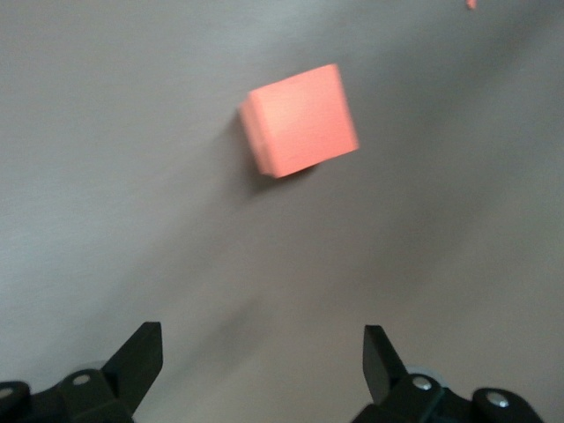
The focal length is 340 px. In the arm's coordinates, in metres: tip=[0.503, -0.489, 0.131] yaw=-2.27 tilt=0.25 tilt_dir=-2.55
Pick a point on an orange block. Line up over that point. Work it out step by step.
Orange block: pixel (298, 125)
Where the gripper would land: (235, 264)
Offset right in the image ≈ 0.039 m
Offset up in the image ≈ 0.111 m
Image right, in the arm's axes = (cos(yaw), sin(yaw)) = (cos(-2.27), sin(-2.27)) = (-0.644, -0.765)
Image up, in the arm's axes = (-sin(yaw), cos(yaw)) = (0.765, -0.644)
Move = offset right × image right + offset up × image up = 0.039 × (-0.644, -0.765) + 0.111 × (0.765, -0.644) = (0.060, -0.101) m
New position = tip + move = (0.503, -0.489) + (0.060, -0.101) = (0.563, -0.590) m
Length of the move = √(0.060² + (-0.101)²) = 0.117 m
Already lined up (within 0.02 m)? 0.117 ≥ 0.02, so no
